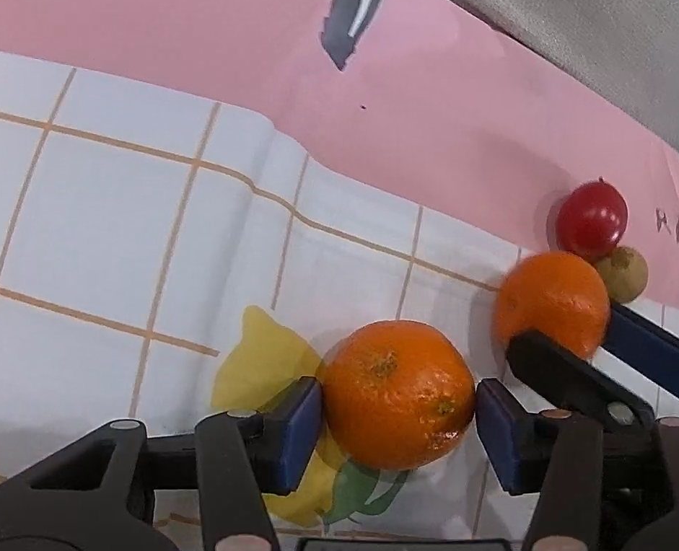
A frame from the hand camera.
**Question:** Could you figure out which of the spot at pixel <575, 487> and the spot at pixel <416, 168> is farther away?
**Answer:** Comparing the spot at pixel <416, 168> and the spot at pixel <575, 487>, the more distant object is the spot at pixel <416, 168>.

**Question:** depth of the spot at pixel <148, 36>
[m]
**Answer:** The distance from the camera to the spot at pixel <148, 36> is 0.153 metres.

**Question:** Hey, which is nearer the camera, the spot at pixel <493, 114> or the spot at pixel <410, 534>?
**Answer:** Depth-wise, of the spot at pixel <493, 114> and the spot at pixel <410, 534>, the nearer is the spot at pixel <410, 534>.

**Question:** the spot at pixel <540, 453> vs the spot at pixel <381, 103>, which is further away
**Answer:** Of the pair the spot at pixel <540, 453> and the spot at pixel <381, 103>, the one farther out is the spot at pixel <381, 103>.

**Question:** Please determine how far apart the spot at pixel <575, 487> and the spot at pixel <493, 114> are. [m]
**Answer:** The Euclidean distance from the spot at pixel <575, 487> to the spot at pixel <493, 114> measures 0.186 metres.

